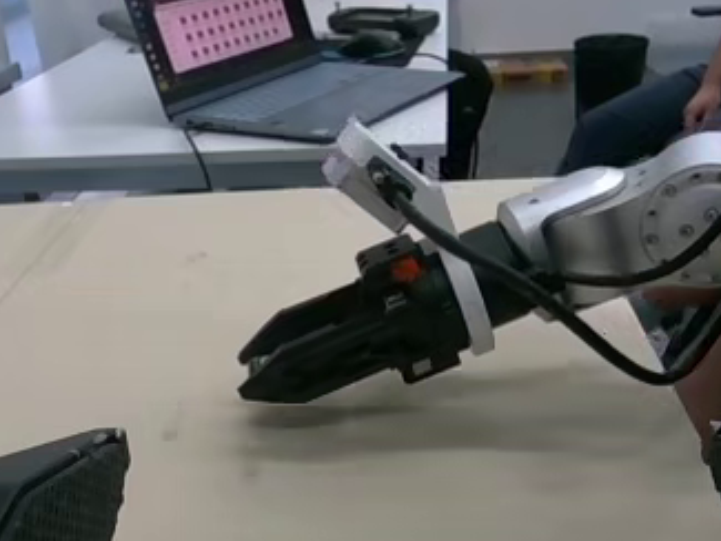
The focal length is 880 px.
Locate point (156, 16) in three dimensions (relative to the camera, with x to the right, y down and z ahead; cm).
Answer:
(-24.8, -30.5, 108.4)

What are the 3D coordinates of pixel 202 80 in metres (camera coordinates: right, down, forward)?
(-0.202, -0.239, 1.138)

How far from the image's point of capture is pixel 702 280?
0.380 metres

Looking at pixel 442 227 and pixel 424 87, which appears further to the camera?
pixel 424 87

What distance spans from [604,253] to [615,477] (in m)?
0.096

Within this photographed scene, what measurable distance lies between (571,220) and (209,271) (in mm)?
289

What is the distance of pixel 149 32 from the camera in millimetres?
1074

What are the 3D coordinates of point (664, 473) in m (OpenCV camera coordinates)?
(0.130, 0.087, 0.365)

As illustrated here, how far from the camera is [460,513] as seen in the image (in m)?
0.348

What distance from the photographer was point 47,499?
0.077m

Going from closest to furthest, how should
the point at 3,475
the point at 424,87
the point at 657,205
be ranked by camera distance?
the point at 3,475, the point at 657,205, the point at 424,87

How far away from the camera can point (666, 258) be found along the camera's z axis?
369 mm

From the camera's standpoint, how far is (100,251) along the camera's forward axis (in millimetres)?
638

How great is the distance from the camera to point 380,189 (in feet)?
1.267

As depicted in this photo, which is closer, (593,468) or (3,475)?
(3,475)

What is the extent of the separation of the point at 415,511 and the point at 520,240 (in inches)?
5.06

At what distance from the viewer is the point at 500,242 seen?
0.399 metres

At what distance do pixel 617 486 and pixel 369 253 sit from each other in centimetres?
15.2

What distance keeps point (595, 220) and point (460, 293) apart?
0.065 m

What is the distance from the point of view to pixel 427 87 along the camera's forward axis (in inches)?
44.51

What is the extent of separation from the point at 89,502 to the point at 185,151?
37.82 inches

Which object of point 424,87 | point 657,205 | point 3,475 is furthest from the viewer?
point 424,87

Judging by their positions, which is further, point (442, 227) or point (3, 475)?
point (442, 227)
